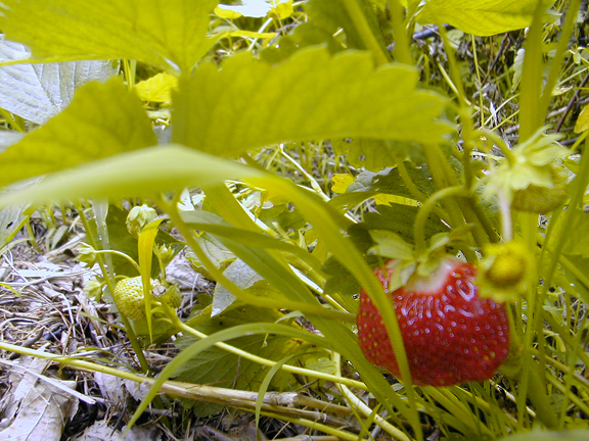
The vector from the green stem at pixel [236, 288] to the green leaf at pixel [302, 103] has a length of 4.3 cm.
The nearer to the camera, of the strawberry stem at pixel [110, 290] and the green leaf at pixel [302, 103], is the green leaf.
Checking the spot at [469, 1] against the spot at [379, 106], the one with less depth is the spot at [379, 106].
